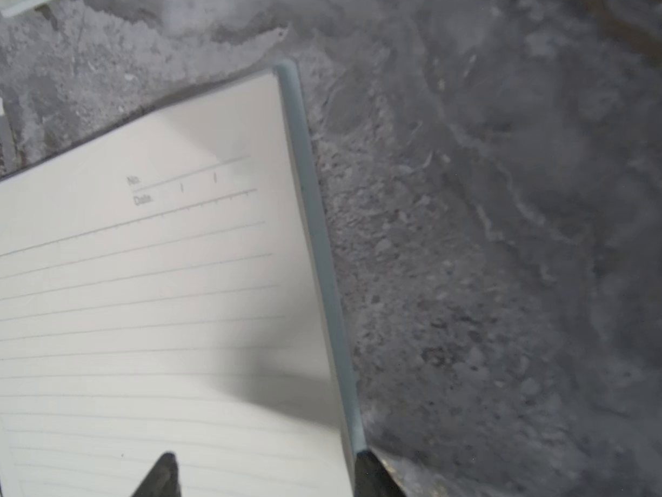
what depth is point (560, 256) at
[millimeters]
88

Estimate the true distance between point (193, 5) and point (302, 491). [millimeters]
139

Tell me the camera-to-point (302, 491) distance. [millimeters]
115

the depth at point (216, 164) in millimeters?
102

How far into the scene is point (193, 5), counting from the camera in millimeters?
97

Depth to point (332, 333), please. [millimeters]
103

